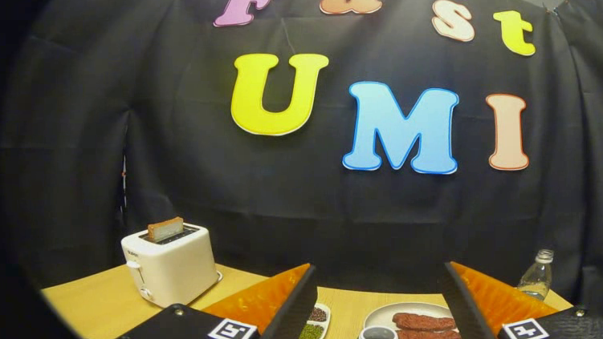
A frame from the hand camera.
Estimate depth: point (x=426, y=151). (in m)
0.689 metres
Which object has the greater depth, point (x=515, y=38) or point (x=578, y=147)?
point (x=515, y=38)
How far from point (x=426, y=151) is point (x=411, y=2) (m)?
0.657 metres
